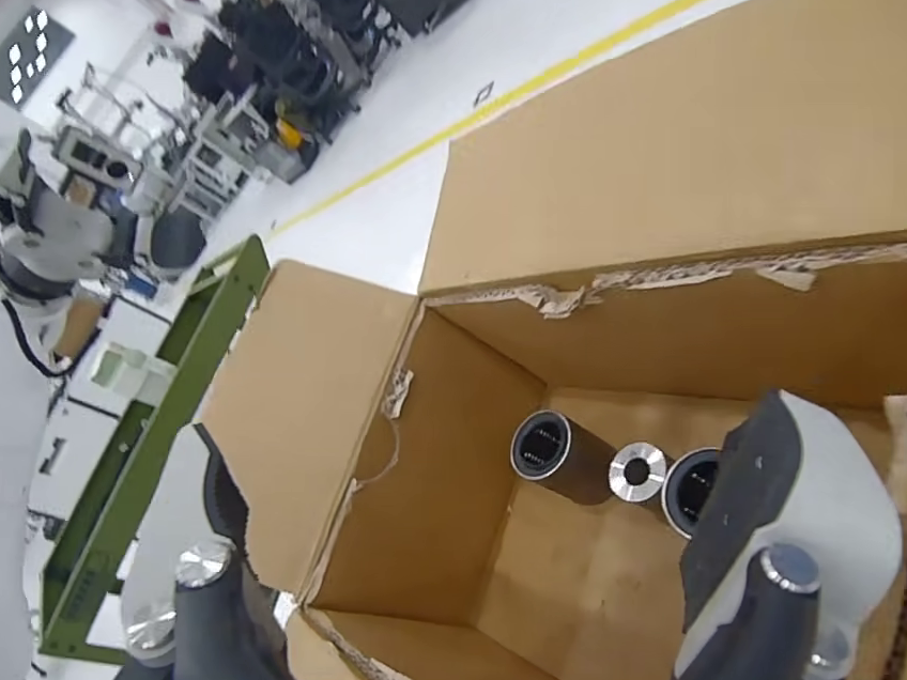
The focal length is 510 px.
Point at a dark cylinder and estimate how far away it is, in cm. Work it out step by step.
Pixel: (559, 466)
Endpoints: (551, 490), (580, 425)
Apparent span = √((580 - 551)² + (490 - 425)²) = 71 px
Actual span ≈ 4.7 cm
Depth = focal length · actual span / apparent span = 510 · 4.7 / 71 = 33.8 cm
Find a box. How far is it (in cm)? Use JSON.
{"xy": [788, 240], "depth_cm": 18.5}
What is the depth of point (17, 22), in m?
4.782
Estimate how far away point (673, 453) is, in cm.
35.5
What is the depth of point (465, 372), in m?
0.397
